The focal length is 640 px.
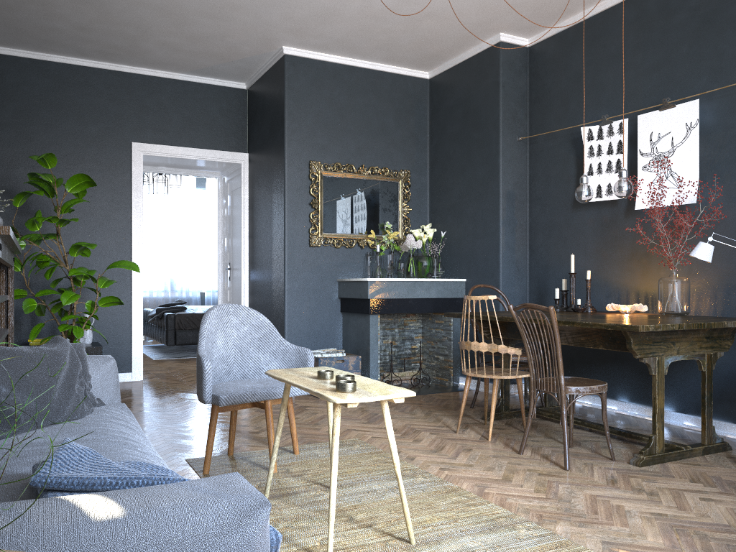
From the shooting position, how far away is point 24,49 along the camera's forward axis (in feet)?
18.5

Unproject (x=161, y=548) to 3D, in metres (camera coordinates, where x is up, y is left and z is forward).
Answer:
(-0.36, 0.28, 0.87)

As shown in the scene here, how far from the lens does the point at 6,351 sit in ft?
6.91

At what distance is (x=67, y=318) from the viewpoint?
4.67m

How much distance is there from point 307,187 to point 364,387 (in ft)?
12.1

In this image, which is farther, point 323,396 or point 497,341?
point 497,341

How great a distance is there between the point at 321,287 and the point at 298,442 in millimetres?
2260

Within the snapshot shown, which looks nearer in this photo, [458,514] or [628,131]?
[458,514]

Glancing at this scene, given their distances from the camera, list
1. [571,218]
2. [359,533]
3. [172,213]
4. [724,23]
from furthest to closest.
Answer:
1. [172,213]
2. [571,218]
3. [724,23]
4. [359,533]

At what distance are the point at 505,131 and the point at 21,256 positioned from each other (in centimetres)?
437

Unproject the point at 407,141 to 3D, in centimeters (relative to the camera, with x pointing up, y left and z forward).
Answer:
(140, -38, 618)

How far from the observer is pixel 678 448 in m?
3.35

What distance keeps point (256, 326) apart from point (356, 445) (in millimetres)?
877

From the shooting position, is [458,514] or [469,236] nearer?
[458,514]

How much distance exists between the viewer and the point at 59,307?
495cm

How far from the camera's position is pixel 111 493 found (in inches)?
37.3

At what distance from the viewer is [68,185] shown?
481cm

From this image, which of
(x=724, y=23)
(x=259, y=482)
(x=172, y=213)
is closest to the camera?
(x=259, y=482)

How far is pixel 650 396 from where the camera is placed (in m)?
4.36

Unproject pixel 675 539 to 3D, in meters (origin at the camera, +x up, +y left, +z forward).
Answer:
(-0.91, -1.10, 2.28)

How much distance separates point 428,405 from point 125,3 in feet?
12.3

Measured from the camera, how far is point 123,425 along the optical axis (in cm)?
237

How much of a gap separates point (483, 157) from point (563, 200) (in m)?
0.82
